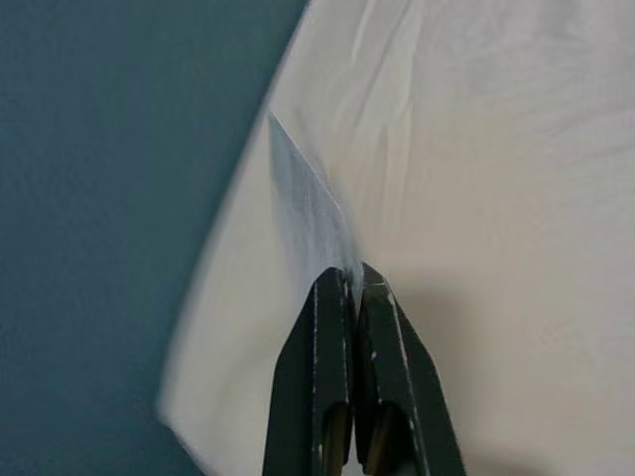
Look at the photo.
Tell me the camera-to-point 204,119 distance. Roughly 307mm.
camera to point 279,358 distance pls Roughly 74mm.
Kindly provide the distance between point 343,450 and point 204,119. Roughly 287mm.
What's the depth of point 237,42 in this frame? Roughly 324mm.
